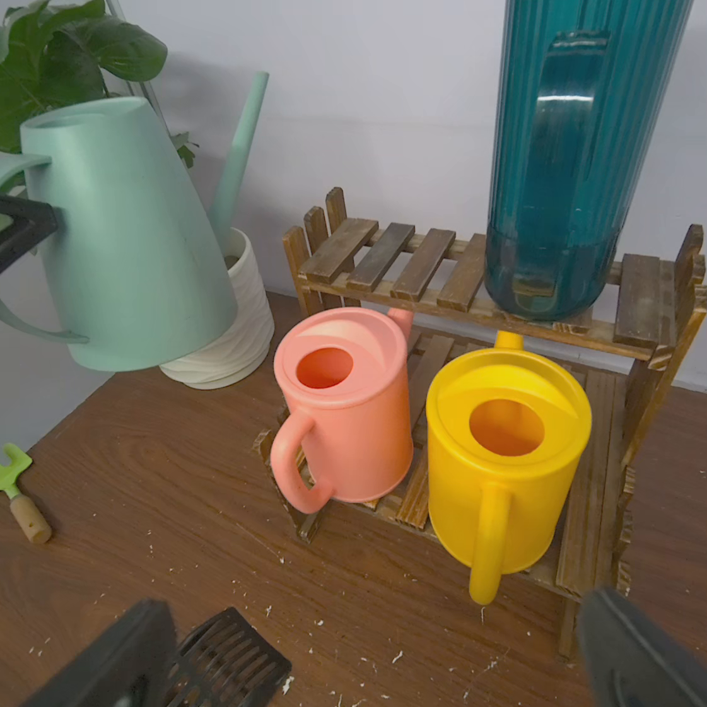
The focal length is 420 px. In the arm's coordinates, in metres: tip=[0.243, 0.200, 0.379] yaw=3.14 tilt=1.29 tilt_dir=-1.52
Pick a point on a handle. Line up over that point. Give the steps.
Handle: pixel (306, 497)
Going straight down, the gripper lands: below the image
Offset right in the image ≈ -0.071 m
Offset up in the image ≈ 0.136 m
Image right, in the arm's axes = (cos(yaw), sin(yaw)) = (cos(3.14), sin(3.14)) = (-1.000, 0.002)
Image up, in the arm's axes = (-sin(yaw), cos(yaw)) = (-0.002, -1.000)
Move = offset right × image right + offset up × image up = -0.071 × (-1.000, 0.002) + 0.136 × (-0.002, -1.000) = (0.071, -0.136) m
New position = tip + move = (0.243, 0.200) + (0.071, -0.136) = (0.314, 0.064) m
Length of the move = √(0.071² + (-0.136)²) = 0.153 m
Lined up before the move (within 0.02 m)? 0.153 ≥ 0.02, so no
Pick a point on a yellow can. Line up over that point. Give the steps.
Yellow can: pixel (508, 406)
Going straight down, the gripper lands: below the image
Offset right in the image ≈ 0.070 m
Offset up in the image ≈ 0.140 m
Image right, in the arm's axes = (cos(yaw), sin(yaw)) = (cos(3.14), sin(3.14)) = (-1.000, 0.002)
Image up, in the arm's axes = (-sin(yaw), cos(yaw)) = (-0.002, -1.000)
Move = offset right × image right + offset up × image up = 0.070 × (-1.000, 0.002) + 0.140 × (-0.002, -1.000) = (-0.070, -0.140) m
New position = tip + move = (0.243, 0.200) + (-0.070, -0.140) = (0.173, 0.060) m
Length of the move = √((-0.070)² + (-0.140)²) = 0.157 m
Lined up before the move (within 0.02 m)? 0.157 ≥ 0.02, so no
